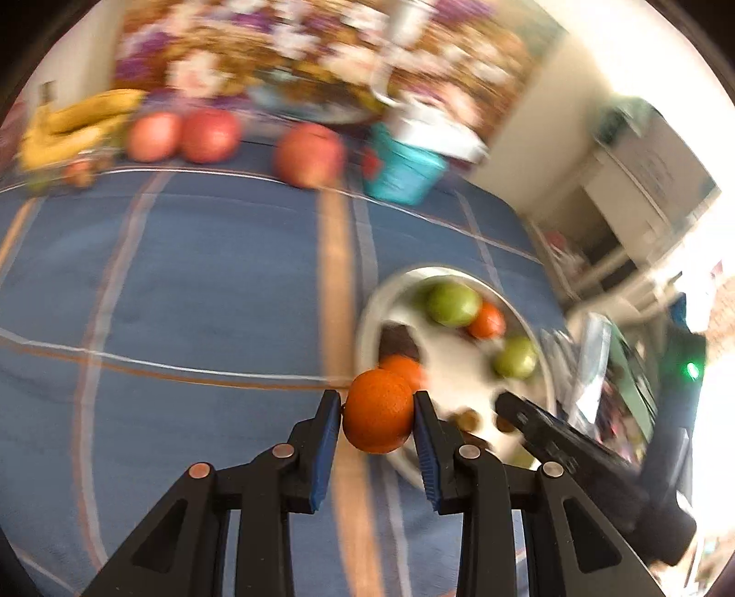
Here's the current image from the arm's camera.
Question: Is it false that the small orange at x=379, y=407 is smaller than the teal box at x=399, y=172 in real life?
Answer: no

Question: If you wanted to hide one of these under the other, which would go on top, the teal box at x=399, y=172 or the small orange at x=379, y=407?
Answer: the teal box

